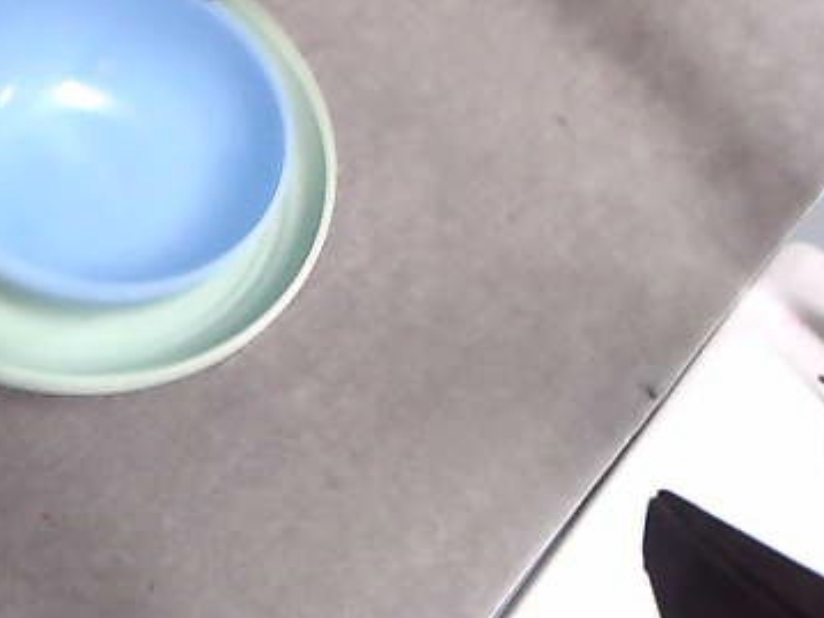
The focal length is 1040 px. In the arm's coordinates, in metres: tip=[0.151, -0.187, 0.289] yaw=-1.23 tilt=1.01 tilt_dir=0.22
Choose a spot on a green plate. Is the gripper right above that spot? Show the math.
Green plate: at (3, 336)
Going straight down, the gripper lands: below the picture
Offset right in the picture: about -0.057 m
Offset up in the picture: about 0.173 m
Picture right, in the arm's axes = (cos(yaw), sin(yaw)) = (cos(-1.23), sin(-1.23)) = (0.334, -0.942)
Picture up, in the arm's axes = (-sin(yaw), cos(yaw)) = (0.942, 0.334)
Move = offset right * picture right + offset up * picture up = -0.057 * (0.334, -0.942) + 0.173 * (0.942, 0.334) = (0.144, 0.111) m
Target = tip + move = (0.151, -0.187) + (0.144, 0.111) = (0.295, -0.076) m
Distance to move = sqrt(0.144^2 + 0.111^2) = 0.182 m
Lined up (within 0.02 m)? 0.182 >= 0.02, so no
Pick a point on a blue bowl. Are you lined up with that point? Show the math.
Blue bowl: at (90, 118)
Going straight down, the gripper lands: below the picture
Offset right in the picture: about -0.035 m
Offset up in the picture: about 0.284 m
Picture right, in the arm's axes = (cos(yaw), sin(yaw)) = (cos(-1.23), sin(-1.23)) = (0.334, -0.942)
Picture up, in the arm's axes = (-sin(yaw), cos(yaw)) = (0.942, 0.334)
Move = offset right * picture right + offset up * picture up = -0.035 * (0.334, -0.942) + 0.284 * (0.942, 0.334) = (0.256, 0.128) m
Target = tip + move = (0.151, -0.187) + (0.256, 0.128) = (0.407, -0.059) m
Distance to move = sqrt(0.256^2 + 0.128^2) = 0.286 m
Lined up (within 0.02 m)? 0.286 >= 0.02, so no
